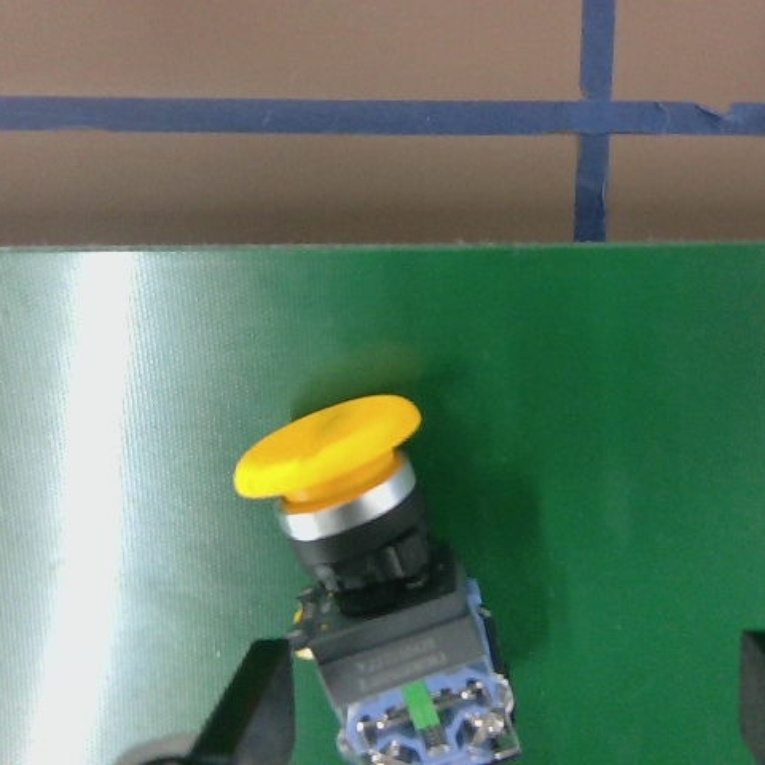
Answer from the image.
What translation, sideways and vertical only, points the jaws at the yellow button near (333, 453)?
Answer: 1.4 in left / 1.7 in up
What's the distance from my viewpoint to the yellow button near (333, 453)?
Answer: about 5.9 in
